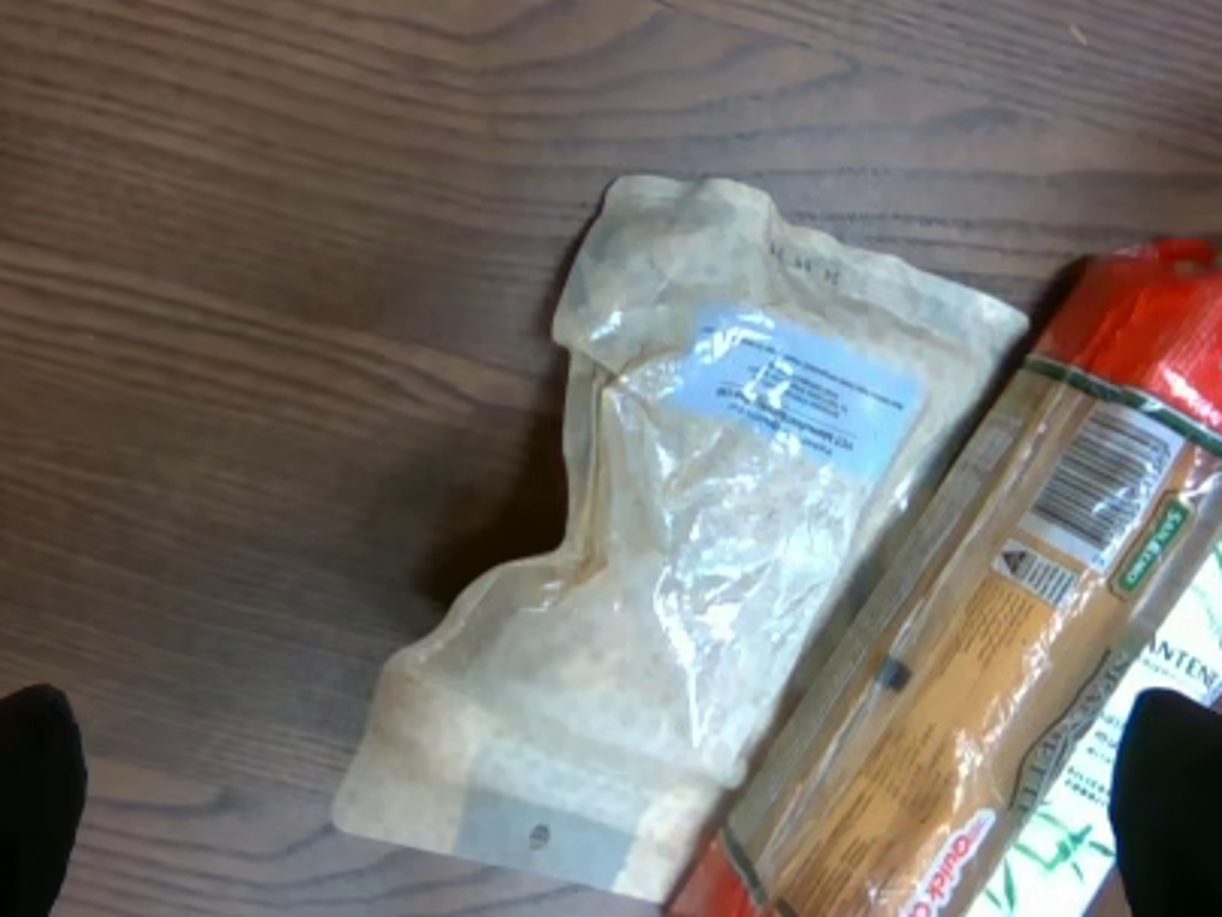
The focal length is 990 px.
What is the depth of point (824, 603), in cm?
31.4
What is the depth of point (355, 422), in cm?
31.9
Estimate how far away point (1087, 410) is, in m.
0.279
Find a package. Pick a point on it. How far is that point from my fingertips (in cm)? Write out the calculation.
Where the fingertips would meet: at (571, 748), depth ≈ 9.5 cm
Package: at (781, 361), depth ≈ 28.3 cm
Forward = object depth - fingertip depth = 28.3 - 9.5 = 18.8 cm
Right of the fingertips ≈ 5.9 cm
Down from the fingertips ≈ -4.5 cm
Total distance = √(forward² + right² + down²) = √(18.8² + 5.9² + (-4.5)²) = 20.2 cm
